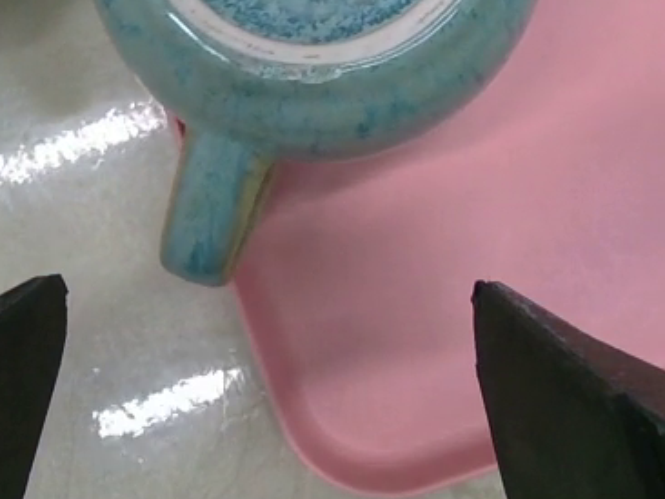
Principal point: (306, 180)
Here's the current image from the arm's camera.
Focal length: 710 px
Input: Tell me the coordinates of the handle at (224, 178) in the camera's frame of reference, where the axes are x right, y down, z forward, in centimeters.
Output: (-1.8, 0.0, 15.4)
